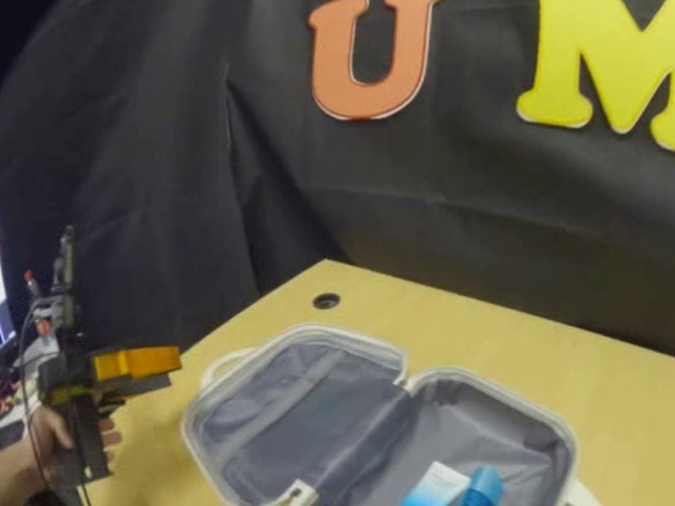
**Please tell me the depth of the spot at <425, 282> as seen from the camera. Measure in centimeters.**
86.0 centimeters

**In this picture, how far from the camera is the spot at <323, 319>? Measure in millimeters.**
756 millimeters

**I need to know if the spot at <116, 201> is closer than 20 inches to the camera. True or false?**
false

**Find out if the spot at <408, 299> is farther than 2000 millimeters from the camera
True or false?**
false

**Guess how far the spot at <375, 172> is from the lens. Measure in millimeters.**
853 millimeters

